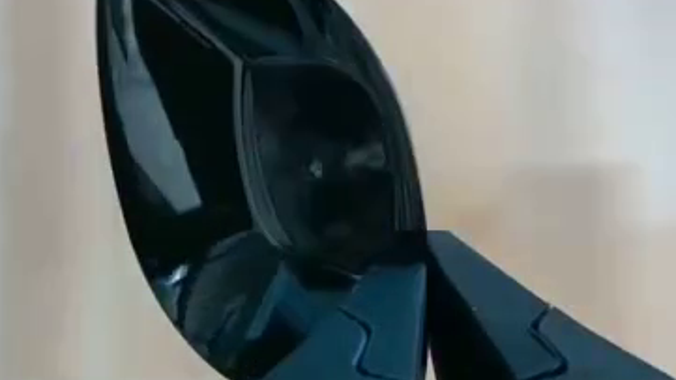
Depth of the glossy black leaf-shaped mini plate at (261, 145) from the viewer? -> Roughly 12 centimetres
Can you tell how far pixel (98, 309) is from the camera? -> Roughly 20 centimetres
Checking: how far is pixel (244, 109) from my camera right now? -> Roughly 12 centimetres
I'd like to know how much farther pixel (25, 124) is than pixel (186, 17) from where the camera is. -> Roughly 8 centimetres
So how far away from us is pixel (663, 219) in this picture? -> Roughly 19 centimetres
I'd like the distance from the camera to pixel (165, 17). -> Roughly 12 centimetres
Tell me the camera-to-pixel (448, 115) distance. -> Roughly 20 centimetres
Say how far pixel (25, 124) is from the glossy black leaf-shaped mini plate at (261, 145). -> Roughly 12 centimetres
